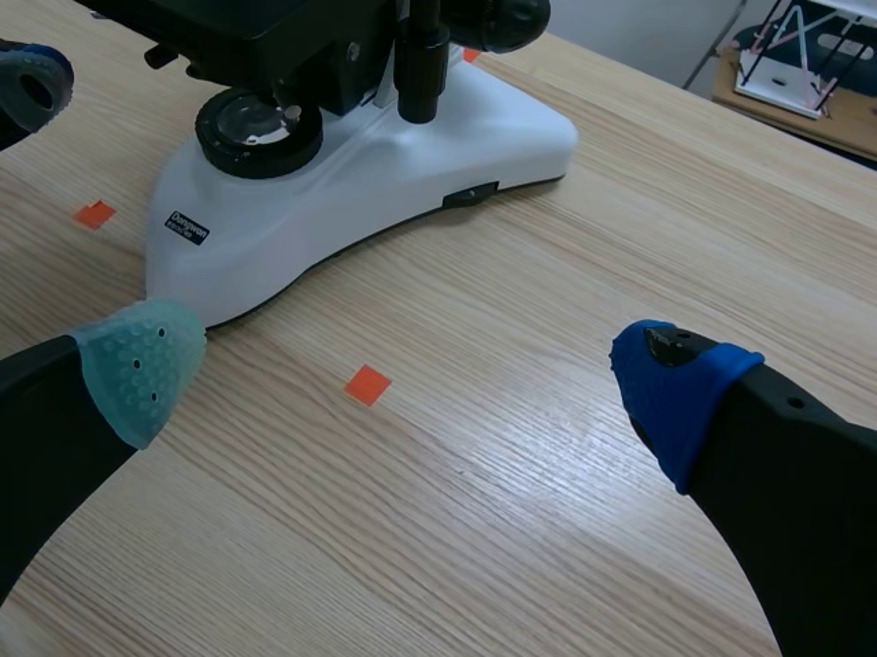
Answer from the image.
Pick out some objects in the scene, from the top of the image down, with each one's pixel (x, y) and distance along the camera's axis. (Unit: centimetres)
- white metal stand: [800, 91]; 100.6 cm
- black and white microscope: [339, 123]; 29.7 cm
- orange tape square: [93, 216]; 34.0 cm
- orange tape square: [367, 385]; 30.1 cm

